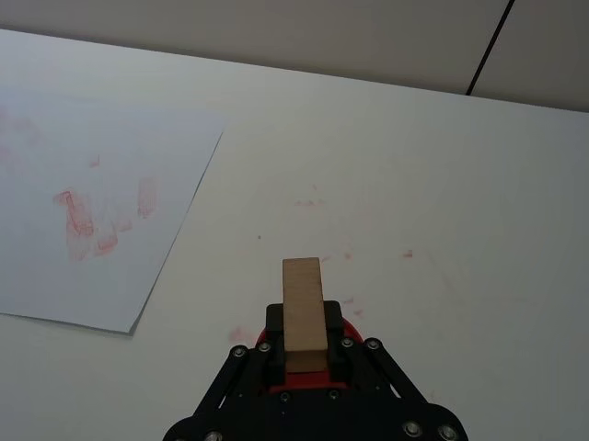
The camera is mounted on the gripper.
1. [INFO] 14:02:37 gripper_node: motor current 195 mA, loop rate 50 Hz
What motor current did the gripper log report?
195 mA
2. is the camera less than 6 inches away from point (421, 254)
no
3. Between point (182, 229) and point (354, 26), which is at greater depth?
point (354, 26)
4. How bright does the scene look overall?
Fairly dim and muted
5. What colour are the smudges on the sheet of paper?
Pinkish red
6. Give the depth of point (463, 330) relative to the camera. (Unit: inches)
9.4 inches
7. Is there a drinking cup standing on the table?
No, there is no cup on the table.
8. Depth estimate for the spot at (304, 313), please. (Unit: inches)
6.1 inches
